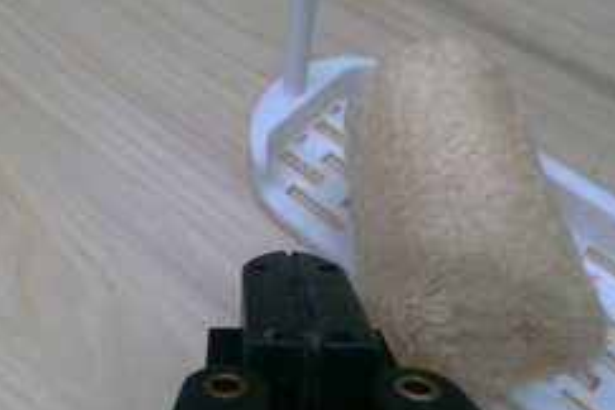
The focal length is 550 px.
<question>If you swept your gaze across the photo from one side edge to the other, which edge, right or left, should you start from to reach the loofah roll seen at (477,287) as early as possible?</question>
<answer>right</answer>
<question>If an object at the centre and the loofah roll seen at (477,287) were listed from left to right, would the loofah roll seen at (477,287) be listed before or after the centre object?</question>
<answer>after</answer>
